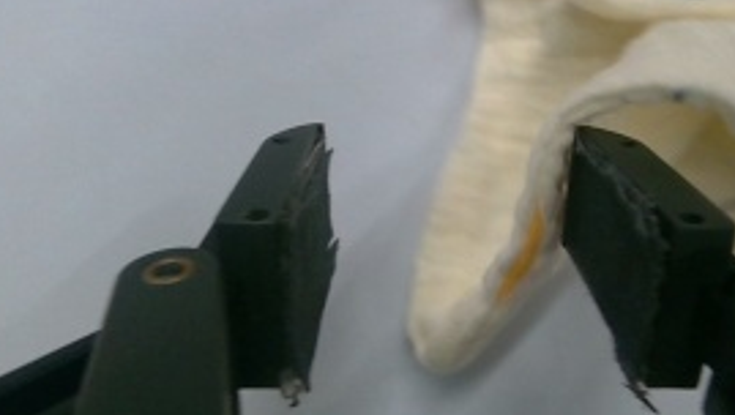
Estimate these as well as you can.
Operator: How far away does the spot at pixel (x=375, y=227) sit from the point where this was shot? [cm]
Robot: 13.9
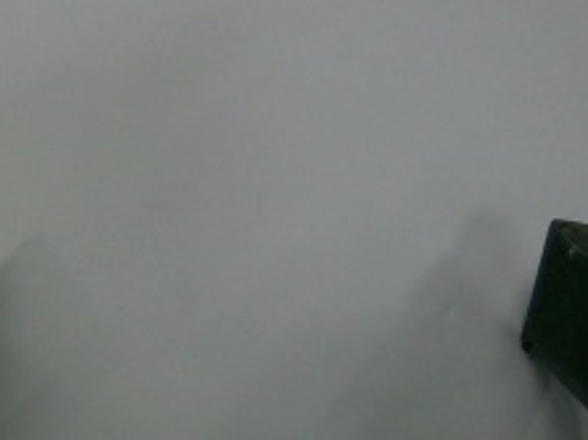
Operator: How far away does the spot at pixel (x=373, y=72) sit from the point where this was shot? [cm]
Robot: 12.9
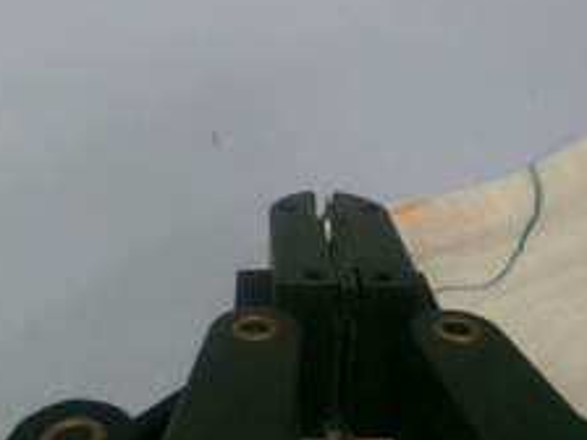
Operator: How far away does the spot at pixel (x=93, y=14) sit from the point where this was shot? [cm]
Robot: 16.5
